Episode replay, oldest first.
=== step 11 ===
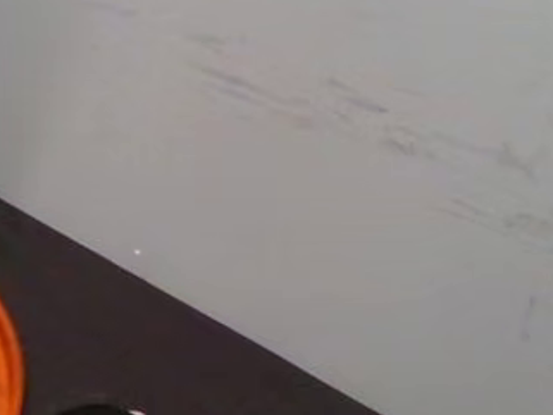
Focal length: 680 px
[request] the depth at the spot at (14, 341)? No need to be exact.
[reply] 14in
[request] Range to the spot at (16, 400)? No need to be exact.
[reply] 12in
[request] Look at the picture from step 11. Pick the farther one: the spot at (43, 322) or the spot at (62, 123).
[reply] the spot at (62, 123)
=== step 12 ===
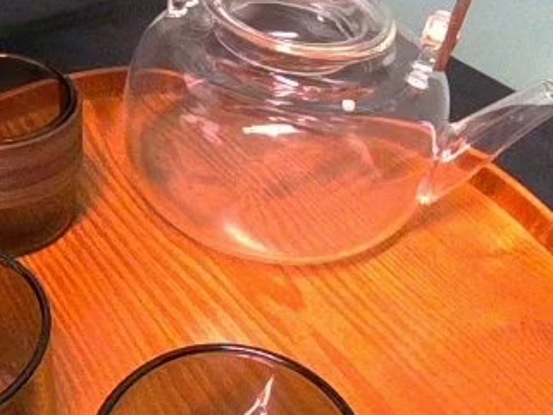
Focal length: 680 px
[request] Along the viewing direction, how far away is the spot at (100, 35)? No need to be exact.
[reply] 17in
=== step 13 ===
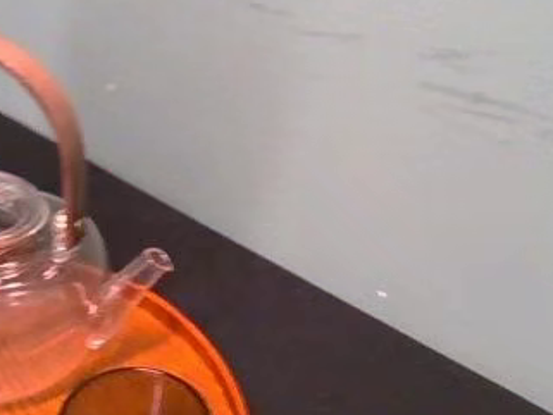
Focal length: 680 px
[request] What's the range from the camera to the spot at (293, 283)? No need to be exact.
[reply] 20in
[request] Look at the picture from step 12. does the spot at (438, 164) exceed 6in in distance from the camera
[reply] yep
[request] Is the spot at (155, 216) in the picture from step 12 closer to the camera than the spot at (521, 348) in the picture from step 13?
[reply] yep
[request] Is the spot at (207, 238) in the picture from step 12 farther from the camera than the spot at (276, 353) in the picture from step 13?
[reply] nope
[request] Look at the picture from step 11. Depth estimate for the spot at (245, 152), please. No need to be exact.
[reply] 18in
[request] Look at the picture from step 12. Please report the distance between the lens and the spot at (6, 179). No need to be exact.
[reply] 10in
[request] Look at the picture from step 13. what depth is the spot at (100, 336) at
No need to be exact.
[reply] 14in
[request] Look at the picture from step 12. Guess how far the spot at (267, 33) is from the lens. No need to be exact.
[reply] 10in
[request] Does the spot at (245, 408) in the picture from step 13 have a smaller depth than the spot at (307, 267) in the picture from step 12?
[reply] nope
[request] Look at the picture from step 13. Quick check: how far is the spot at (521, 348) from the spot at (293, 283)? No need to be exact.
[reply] 6in
